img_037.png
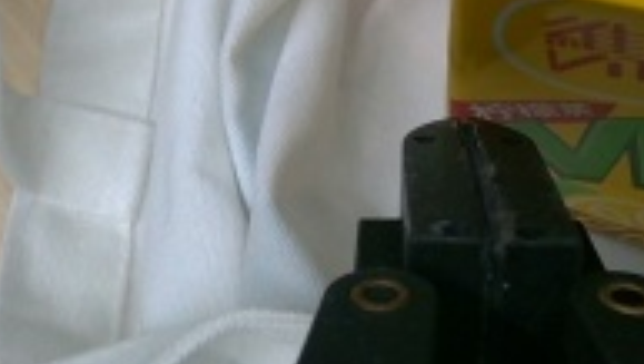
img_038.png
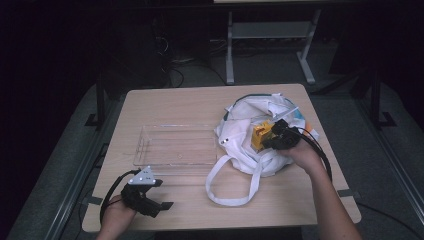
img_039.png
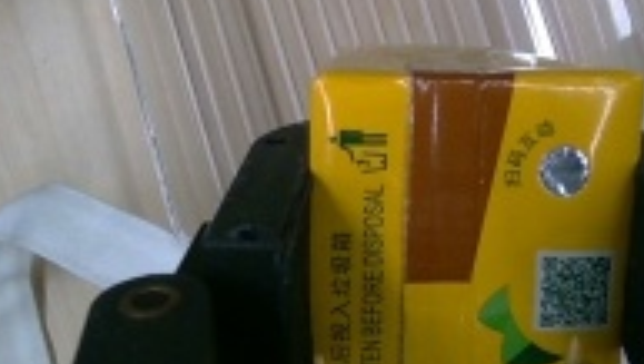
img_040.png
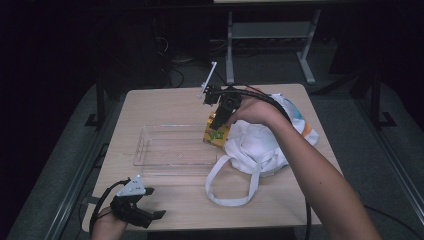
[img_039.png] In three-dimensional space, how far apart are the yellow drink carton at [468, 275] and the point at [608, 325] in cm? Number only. 1.9
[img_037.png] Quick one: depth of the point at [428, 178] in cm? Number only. 8.6
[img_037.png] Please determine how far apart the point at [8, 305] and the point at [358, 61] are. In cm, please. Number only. 9.4
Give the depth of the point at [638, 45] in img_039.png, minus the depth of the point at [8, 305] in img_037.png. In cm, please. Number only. 12.6
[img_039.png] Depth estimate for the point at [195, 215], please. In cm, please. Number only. 29.7
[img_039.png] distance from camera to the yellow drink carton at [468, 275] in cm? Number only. 8.6
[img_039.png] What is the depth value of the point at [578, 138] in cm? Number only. 8.1
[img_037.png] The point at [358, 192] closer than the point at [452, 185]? no
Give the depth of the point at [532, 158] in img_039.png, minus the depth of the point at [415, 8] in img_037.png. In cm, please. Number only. -9.6
